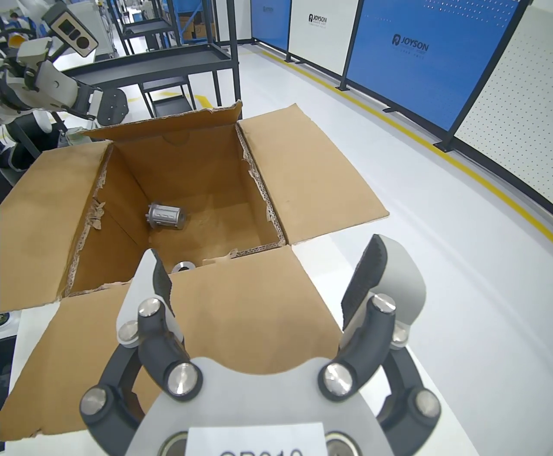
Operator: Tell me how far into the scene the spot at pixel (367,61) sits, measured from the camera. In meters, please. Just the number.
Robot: 2.092
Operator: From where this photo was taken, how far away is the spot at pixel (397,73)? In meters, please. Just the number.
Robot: 1.891
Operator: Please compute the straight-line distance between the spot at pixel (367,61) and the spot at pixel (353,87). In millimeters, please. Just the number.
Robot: 340
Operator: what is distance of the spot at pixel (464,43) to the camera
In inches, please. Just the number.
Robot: 52.2
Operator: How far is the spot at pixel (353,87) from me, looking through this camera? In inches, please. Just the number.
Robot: 95.1
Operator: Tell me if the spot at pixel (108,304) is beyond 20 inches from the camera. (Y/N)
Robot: N
